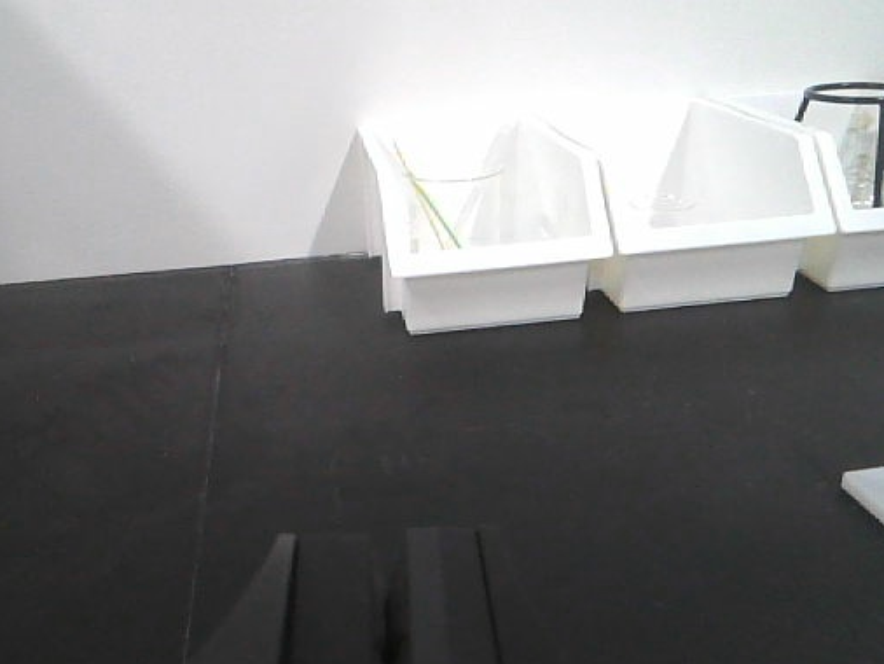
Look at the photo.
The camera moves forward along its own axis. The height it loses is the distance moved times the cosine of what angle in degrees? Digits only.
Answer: 66
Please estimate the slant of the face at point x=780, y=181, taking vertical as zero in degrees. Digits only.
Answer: 6
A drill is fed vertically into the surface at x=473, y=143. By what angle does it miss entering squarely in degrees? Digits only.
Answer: 83
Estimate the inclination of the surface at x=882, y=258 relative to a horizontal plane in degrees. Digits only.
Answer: 79
